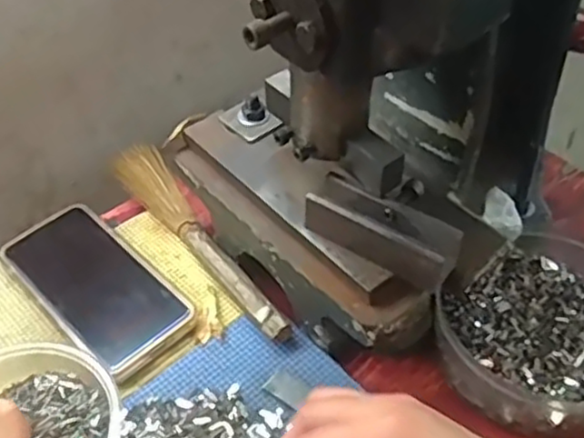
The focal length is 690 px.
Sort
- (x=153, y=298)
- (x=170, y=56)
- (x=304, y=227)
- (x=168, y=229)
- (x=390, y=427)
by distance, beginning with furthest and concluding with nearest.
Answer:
(x=170, y=56) → (x=168, y=229) → (x=153, y=298) → (x=304, y=227) → (x=390, y=427)

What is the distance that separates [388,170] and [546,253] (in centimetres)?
17.2

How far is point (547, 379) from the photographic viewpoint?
0.44 meters

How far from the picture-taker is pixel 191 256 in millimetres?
522

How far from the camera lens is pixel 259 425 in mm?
418

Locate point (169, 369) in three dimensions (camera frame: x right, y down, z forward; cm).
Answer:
(-8.1, 9.9, 45.7)

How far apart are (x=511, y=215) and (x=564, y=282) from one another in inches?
2.29

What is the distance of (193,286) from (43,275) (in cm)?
11.0

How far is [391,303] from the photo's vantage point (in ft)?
1.34

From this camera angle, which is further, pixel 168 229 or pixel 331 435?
pixel 168 229

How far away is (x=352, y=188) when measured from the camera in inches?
16.55

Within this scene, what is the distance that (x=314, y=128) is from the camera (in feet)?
1.35

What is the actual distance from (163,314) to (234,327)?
0.05 meters

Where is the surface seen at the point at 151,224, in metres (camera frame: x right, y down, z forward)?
(-0.112, 0.005, 0.545)

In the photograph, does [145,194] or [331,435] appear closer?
[331,435]

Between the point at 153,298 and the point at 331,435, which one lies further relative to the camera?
the point at 153,298

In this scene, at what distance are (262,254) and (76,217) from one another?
16.9 cm

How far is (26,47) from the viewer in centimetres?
59.3

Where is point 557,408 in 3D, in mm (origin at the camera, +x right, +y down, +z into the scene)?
(155, 110, 411)

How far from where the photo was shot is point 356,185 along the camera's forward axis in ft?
1.38

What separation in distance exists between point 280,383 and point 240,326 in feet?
0.18

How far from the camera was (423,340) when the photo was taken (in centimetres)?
46.9

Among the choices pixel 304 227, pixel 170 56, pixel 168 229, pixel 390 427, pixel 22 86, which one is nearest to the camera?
pixel 390 427
